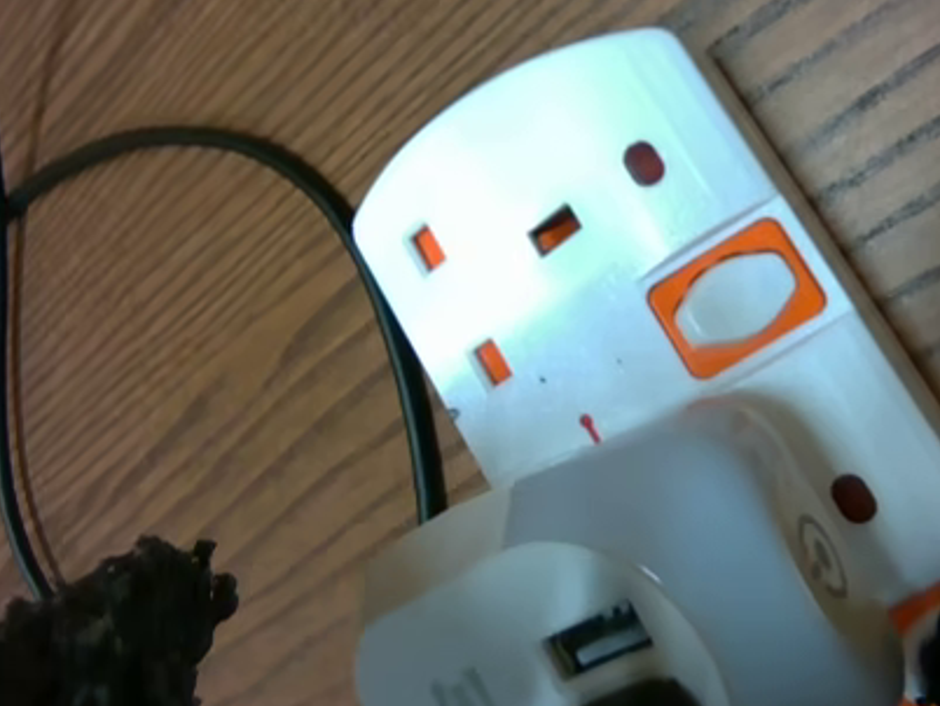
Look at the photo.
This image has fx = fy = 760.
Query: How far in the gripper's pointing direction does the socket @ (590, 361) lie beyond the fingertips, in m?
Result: Estimated 0.029 metres.
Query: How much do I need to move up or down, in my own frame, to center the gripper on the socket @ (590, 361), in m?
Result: That's 0.016 metres up, gripper frame.
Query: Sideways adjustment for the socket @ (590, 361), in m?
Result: Probably 0.001 metres to the right.
